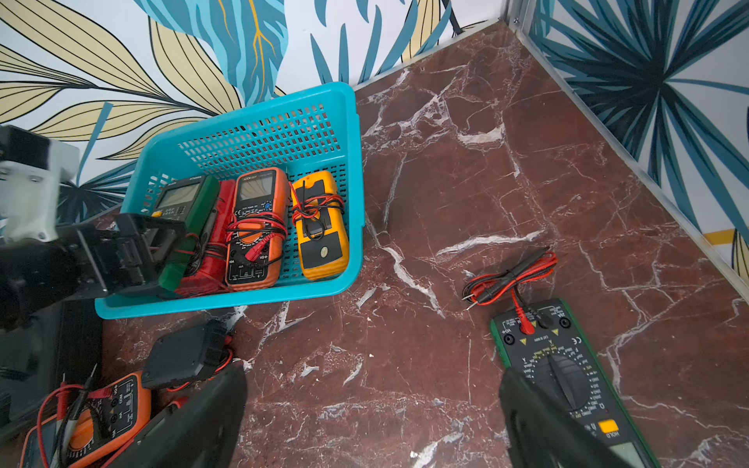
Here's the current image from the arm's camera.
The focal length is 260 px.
Prompt: Which direction, right or left, would a robot push the small yellow multimeter at (316, 199) to get it to the green multimeter at (185, 202)?
1: left 2: right
Response: 1: left

Prompt: Which way, up or down in the image, would the orange multimeter at (256, 233) have to slide to end up at the teal basket at (297, 132)?
1: down 2: up
Response: 2: up

Prompt: Is 60 cm of forward travel enough to carry the fingertips beyond the point where they line up with the orange multimeter at (256, 233)?
1: Yes 2: No
Response: 1: Yes

Prompt: Is the teal basket at (297, 132) to be moved right or left in the image to line up with the gripper, which stays still?
1: right 2: left
Response: 1: right

Prompt: Tell me if the orange multimeter at (256, 233) is on the left or right side of the fingertips as seen in the image.
1: right 2: left
Response: 2: left

